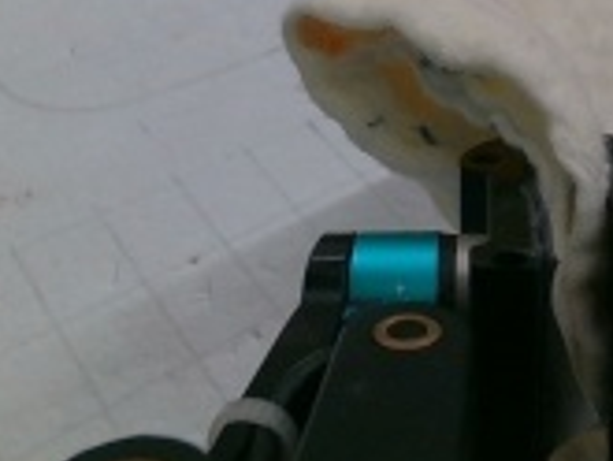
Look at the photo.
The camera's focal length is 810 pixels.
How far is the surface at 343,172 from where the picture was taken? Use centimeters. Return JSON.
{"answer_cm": 21.6}
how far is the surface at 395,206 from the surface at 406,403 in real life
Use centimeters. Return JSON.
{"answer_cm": 14.7}
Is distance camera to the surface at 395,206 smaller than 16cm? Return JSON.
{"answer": false}
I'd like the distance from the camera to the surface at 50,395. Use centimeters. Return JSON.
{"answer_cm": 17.8}
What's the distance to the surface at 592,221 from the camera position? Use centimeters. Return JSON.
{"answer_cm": 9.0}
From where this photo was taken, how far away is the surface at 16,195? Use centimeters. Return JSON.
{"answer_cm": 21.2}
